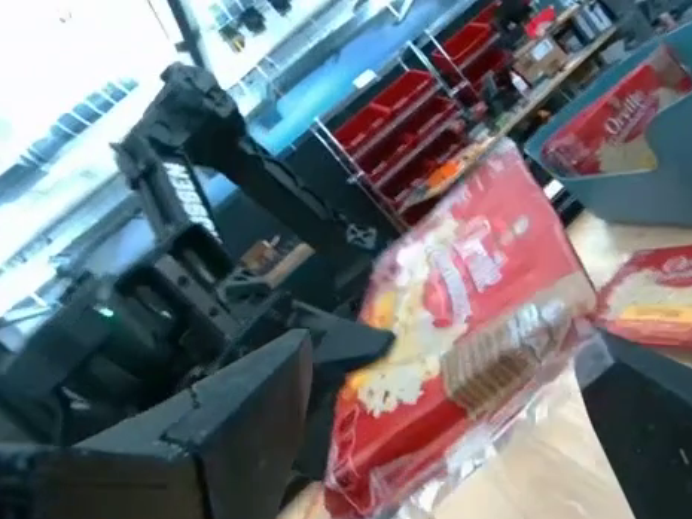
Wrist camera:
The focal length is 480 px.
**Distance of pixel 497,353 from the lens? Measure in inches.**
Somewhere near 4.7 in.

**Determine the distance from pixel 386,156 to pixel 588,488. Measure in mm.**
Straight line: 3680 mm.

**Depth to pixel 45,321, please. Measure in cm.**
Pixel 45,321 sits about 25.8 cm away.

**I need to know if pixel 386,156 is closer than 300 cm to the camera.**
no

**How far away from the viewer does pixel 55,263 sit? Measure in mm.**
Looks like 4136 mm.

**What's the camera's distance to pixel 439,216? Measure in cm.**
It's 22.7 cm away.

